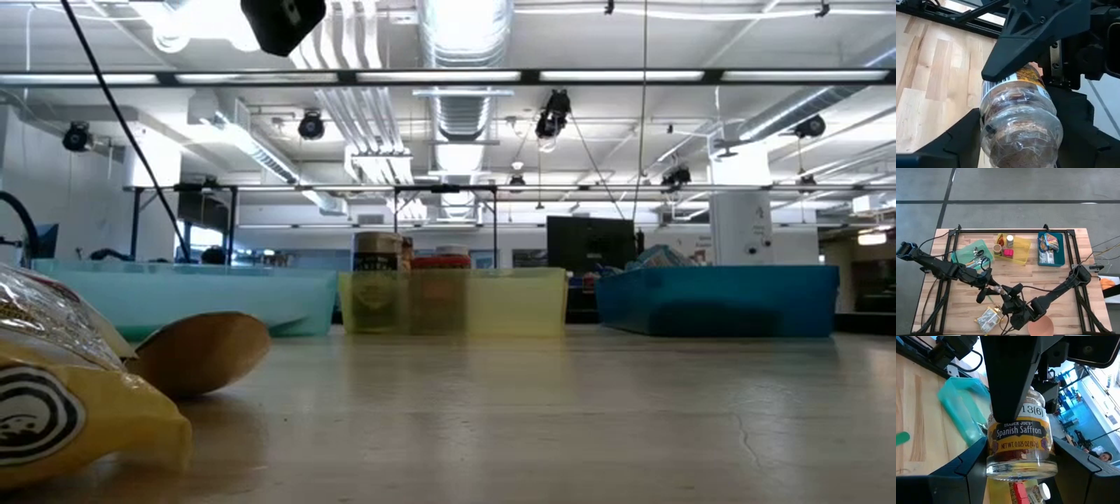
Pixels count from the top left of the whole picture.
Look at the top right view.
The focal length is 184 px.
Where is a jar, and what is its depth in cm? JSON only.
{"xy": [1020, 129], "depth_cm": 7.4}
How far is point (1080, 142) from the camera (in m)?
0.070
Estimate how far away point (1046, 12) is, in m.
0.126
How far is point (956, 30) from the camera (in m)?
0.582
